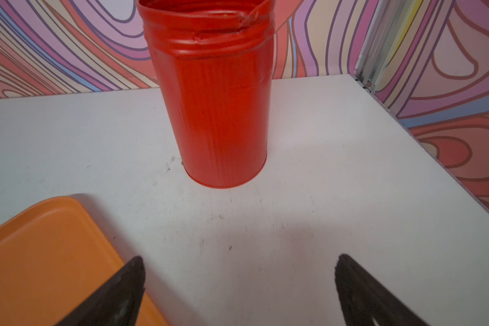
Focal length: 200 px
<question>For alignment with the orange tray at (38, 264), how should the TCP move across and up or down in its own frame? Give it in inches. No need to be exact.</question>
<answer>7 to the left, 3 down</answer>
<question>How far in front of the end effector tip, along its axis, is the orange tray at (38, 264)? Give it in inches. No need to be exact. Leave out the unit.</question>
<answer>2</answer>
